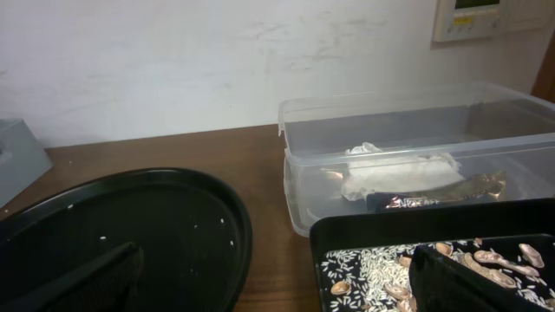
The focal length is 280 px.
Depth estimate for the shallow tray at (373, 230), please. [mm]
293

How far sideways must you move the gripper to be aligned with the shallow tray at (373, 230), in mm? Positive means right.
101

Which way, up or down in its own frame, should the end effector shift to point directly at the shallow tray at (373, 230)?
down

